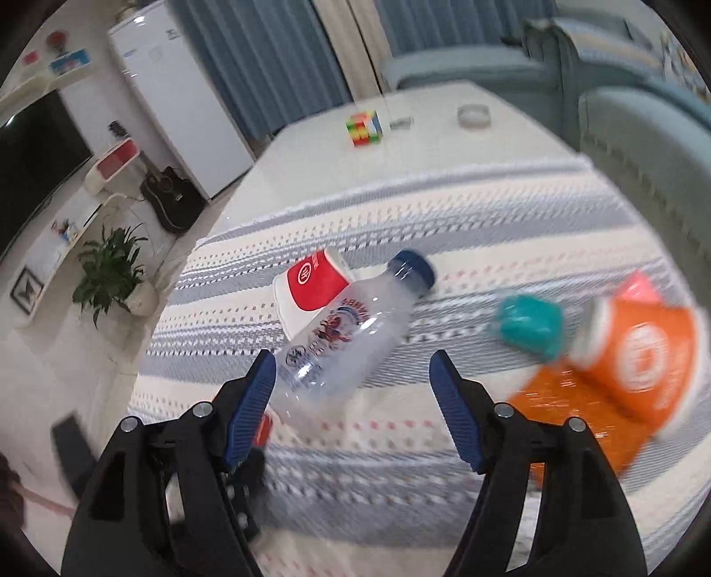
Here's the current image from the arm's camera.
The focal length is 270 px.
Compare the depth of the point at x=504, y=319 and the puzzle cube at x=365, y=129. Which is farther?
puzzle cube at x=365, y=129
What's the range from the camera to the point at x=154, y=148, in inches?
54.3
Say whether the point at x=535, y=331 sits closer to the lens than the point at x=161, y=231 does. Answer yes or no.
Yes.
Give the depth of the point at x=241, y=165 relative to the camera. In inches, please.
69.3
